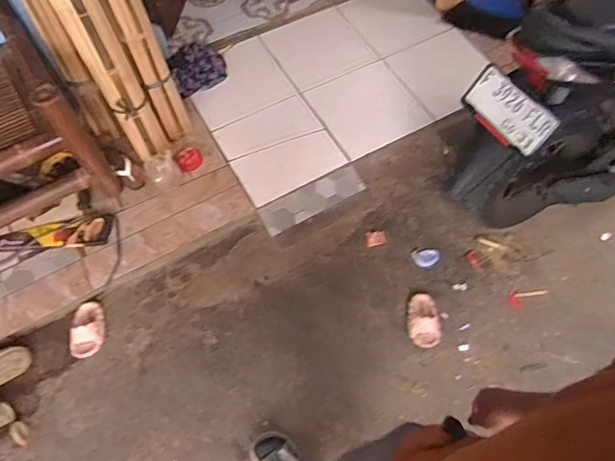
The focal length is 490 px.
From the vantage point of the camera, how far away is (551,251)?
5.839 feet

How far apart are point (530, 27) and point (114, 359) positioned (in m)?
1.562

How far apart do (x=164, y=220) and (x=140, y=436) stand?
2.435 feet

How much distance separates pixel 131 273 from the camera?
1.762m

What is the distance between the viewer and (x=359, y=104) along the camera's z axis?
6.995ft

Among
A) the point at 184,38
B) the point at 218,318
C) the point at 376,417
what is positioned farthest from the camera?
the point at 184,38

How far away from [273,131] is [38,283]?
3.496ft

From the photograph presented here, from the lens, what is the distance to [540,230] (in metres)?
1.797

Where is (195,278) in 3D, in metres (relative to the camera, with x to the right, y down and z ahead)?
(-0.401, 0.173, 1.781)

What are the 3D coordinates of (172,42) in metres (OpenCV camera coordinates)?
(-0.607, -0.851, 2.252)

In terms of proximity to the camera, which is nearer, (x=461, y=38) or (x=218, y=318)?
(x=218, y=318)

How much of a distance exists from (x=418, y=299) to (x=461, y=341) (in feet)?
0.649

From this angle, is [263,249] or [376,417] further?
[263,249]

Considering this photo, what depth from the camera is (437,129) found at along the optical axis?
2102 millimetres

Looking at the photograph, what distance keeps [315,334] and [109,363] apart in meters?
0.672

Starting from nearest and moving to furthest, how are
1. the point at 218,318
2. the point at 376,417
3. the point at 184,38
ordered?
the point at 376,417 < the point at 218,318 < the point at 184,38

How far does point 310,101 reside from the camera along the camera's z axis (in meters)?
2.148

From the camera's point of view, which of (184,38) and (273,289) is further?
(184,38)

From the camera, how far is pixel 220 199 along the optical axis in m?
1.891

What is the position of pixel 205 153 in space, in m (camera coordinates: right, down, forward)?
(-0.395, -0.300, 1.941)

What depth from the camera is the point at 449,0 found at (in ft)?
7.662

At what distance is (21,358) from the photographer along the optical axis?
1.633 m

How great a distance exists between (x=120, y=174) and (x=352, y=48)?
46.52 inches
